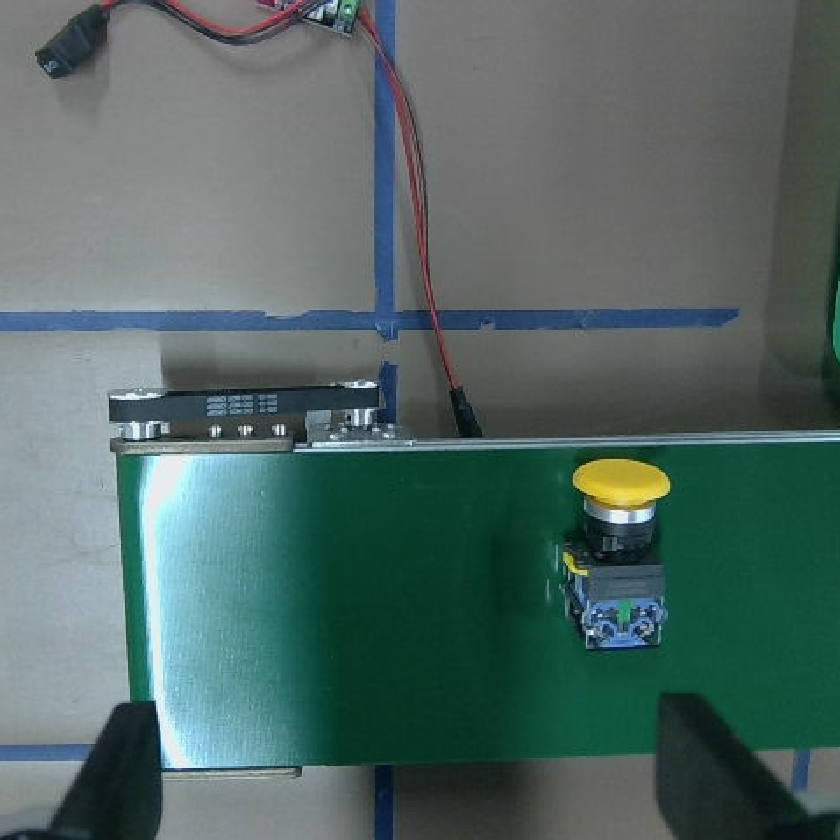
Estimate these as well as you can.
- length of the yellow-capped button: 0.040 metres
